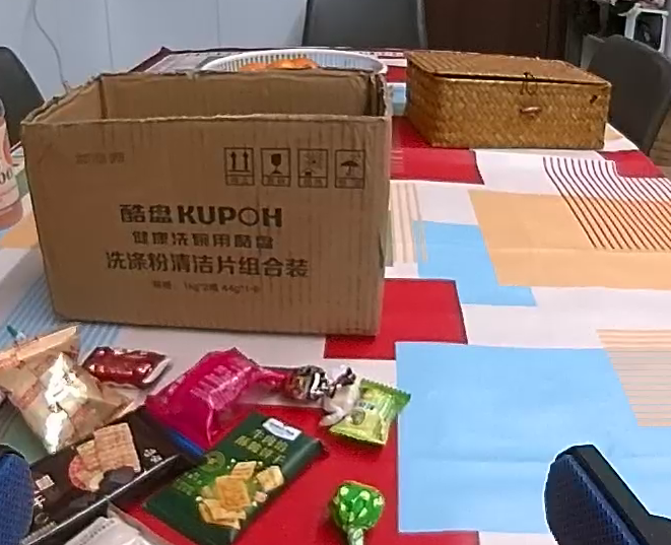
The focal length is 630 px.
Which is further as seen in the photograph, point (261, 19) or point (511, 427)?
point (261, 19)

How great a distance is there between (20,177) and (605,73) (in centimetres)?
97.8

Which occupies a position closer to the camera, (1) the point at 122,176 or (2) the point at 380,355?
(1) the point at 122,176

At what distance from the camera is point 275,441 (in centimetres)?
32.0

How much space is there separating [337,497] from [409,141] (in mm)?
572

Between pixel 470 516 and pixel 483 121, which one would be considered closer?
pixel 470 516

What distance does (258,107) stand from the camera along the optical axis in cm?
48.0

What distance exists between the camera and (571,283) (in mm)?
483

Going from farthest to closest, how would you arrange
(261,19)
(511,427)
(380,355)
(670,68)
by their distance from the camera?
(261,19), (670,68), (380,355), (511,427)

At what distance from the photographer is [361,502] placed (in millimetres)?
274

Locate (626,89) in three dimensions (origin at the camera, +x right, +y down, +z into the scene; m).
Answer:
(0.492, -0.301, 0.940)

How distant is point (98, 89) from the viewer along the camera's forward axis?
47.4cm

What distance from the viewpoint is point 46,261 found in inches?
15.64

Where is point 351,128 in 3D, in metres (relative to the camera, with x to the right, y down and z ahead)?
(0.010, -0.080, 0.343)

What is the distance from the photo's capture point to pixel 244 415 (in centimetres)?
34.8

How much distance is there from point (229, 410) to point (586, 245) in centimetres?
36.6

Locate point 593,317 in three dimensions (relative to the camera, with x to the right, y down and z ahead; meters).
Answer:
(0.195, 0.034, 0.444)

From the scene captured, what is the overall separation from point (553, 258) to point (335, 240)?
238mm

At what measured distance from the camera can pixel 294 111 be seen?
0.481 meters

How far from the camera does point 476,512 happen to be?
0.963ft

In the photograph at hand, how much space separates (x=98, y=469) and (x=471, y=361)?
0.237 meters

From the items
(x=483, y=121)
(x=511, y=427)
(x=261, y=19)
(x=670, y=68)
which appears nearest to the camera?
(x=511, y=427)

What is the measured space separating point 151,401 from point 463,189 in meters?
0.412
